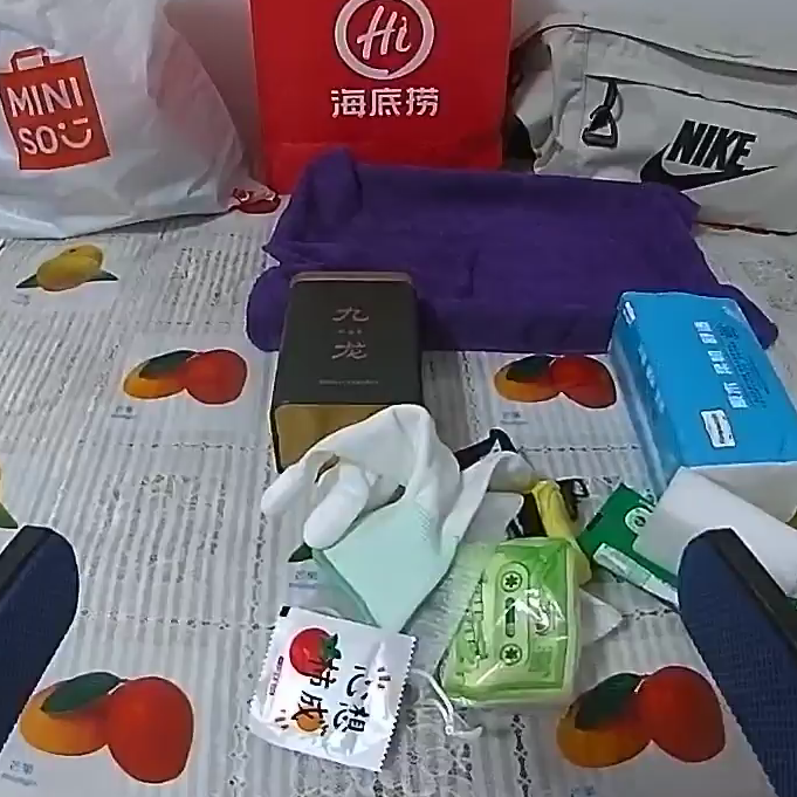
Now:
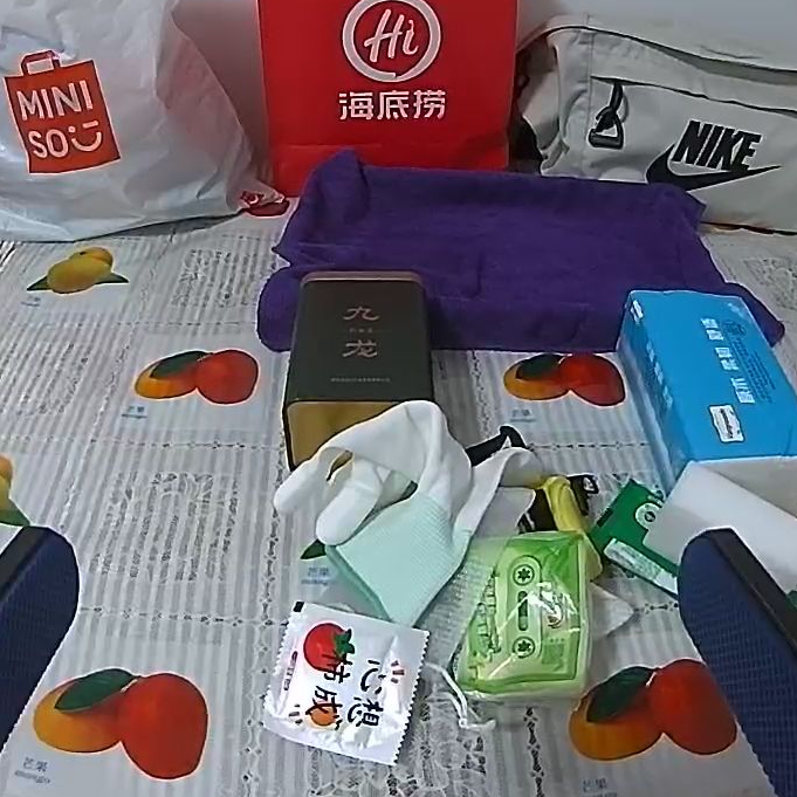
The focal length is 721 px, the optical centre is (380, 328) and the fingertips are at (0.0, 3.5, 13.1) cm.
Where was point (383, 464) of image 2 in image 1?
[371, 467]
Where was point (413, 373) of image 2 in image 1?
[402, 376]
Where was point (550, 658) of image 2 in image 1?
[538, 665]
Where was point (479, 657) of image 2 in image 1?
[466, 663]
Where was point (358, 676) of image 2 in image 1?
[343, 681]
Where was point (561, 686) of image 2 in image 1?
[548, 693]
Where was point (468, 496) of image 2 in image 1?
[456, 501]
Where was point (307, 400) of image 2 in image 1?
[295, 403]
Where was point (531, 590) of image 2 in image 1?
[519, 596]
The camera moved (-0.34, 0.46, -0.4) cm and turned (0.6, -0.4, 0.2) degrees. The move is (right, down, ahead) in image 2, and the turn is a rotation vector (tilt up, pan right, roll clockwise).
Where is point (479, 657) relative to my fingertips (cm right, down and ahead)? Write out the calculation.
Match in image 1: (466, 663)
Lens distortion: too large to triangulate
Depth by eye ≈ 28.5 cm
Right of the camera ≈ 4.2 cm
Down from the camera ≈ 14.1 cm
Offset = (right, down, depth) − fingertips = (4.2, 14.1, 28.5) − (0.0, 3.5, 13.1) = (4.2, 10.6, 15.4) cm
Between the fingers? no
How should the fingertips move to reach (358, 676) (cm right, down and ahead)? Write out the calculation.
Match in image 1: (343, 681)
Lens distortion: too large to triangulate
Depth by eye ≈ 28.6 cm
Right of the camera ≈ -1.0 cm
Down from the camera ≈ 15.0 cm
Offset = (right, down, depth) − fingertips = (-1.0, 15.0, 28.6) − (0.0, 3.5, 13.1) = (-1.0, 11.5, 15.5) cm
Between the fingers? no
